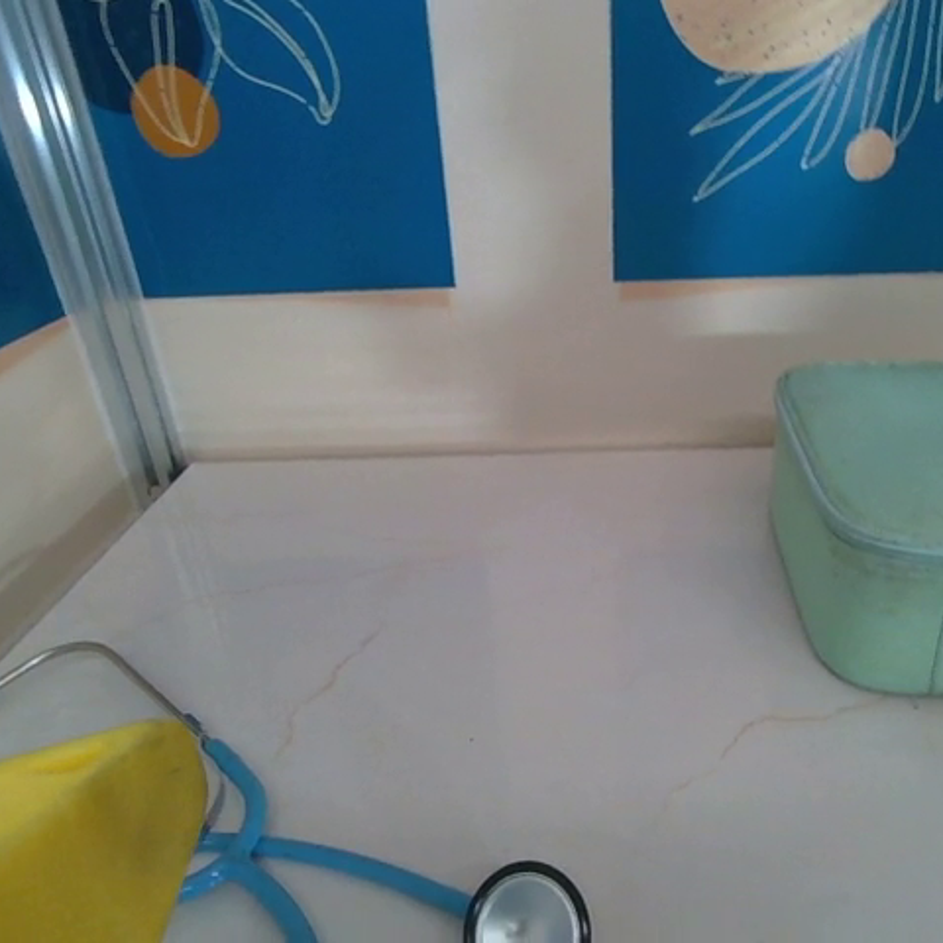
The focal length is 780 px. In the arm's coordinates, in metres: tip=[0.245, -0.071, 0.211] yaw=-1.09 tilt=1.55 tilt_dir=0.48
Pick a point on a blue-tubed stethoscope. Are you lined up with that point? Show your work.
Blue-tubed stethoscope: pixel (529, 902)
Where the gripper would land if lowered vertically: below the picture
Error right in the picture ≈ -0.024 m
Error up in the picture ≈ 0.105 m
Picture right, in the arm's axes = (cos(yaw), sin(yaw)) = (cos(-1.09), sin(-1.09)) = (0.462, -0.887)
Picture up, in the arm's axes = (-sin(yaw), cos(yaw)) = (0.887, 0.462)
Move = error right * picture right + error up * picture up = -0.024 * (0.462, -0.887) + 0.105 * (0.887, 0.462) = (0.082, 0.070) m
Target = tip + move = (0.245, -0.071) + (0.082, 0.070) = (0.327, -0.001) m
Distance to move = sqrt(0.082^2 + 0.070^2) = 0.108 m
Lined up (within 0.02 m)? 0.108 >= 0.02, so no
